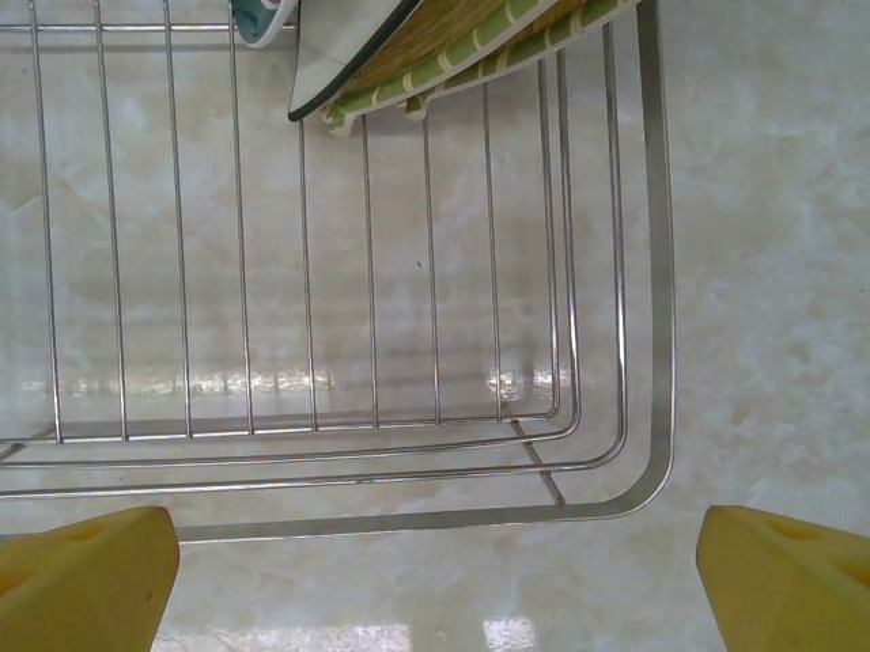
The gripper's remaining advance to be level with the plate at (343, 33) is 16.3 cm.
The forward offset of the dish rack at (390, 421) from the gripper's fingertips along the gripper's axis is 16.5 cm.
Measured sideways from the fingers, the position of the plate at (343, 33) is 3.5 cm left.
In the left-right direction, the dish rack is displaced from the claw by 2.3 cm left.
In the gripper frame, the vertical correction needed to align with the plate at (343, 33) is 8.7 cm up.
